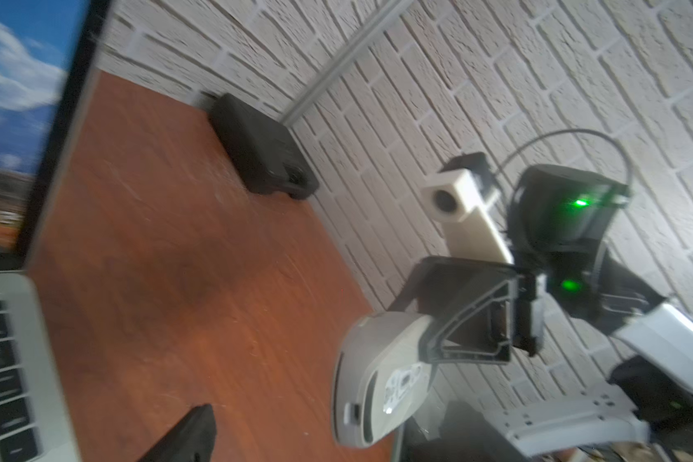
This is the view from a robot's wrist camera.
- Which way is the laptop from the fingertips, left or right, and how far? Round it.
- For the laptop: 0.16 m left.
- What's the approach-axis offset to the laptop from the fingertips? Round it.
- Around 0.11 m to go.
- What is the vertical displacement of the laptop from the gripper axis in the gripper's frame? Round it.
- Around 0.11 m up, I think.
